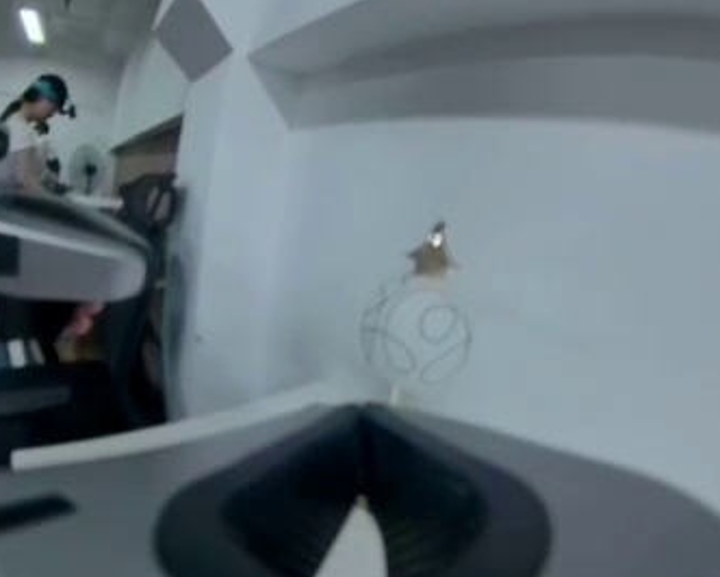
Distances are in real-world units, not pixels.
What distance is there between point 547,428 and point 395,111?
579 millimetres

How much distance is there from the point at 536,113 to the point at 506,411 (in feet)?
1.421

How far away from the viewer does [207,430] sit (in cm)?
51.8

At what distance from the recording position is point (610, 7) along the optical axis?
0.251 meters

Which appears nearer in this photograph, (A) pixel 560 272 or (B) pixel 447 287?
(B) pixel 447 287

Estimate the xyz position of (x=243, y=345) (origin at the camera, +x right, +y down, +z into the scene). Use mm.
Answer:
(-329, 168, 902)

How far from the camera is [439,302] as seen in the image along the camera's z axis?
32.6 cm

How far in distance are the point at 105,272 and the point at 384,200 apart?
51.3 cm

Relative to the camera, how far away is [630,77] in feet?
0.916

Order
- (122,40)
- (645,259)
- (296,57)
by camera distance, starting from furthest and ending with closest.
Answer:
(122,40), (296,57), (645,259)

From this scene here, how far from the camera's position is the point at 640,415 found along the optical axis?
1.072 ft

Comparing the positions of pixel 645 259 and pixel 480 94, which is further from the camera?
pixel 480 94

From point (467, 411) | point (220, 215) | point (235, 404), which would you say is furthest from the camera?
point (235, 404)

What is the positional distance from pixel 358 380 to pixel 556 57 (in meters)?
0.667

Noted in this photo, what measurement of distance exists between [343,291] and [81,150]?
6206 mm

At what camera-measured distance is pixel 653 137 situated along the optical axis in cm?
27.9

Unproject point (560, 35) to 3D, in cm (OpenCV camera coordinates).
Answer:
(27.8, -33.7, 32.3)

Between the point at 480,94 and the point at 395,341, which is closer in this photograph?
the point at 395,341

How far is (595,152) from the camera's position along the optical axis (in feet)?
1.091

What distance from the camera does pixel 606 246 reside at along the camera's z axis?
343 mm

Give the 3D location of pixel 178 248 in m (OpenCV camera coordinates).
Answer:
(-0.534, -0.109, 0.882)

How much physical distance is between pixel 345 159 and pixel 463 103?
0.275 meters

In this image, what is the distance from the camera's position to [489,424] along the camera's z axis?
48.4cm
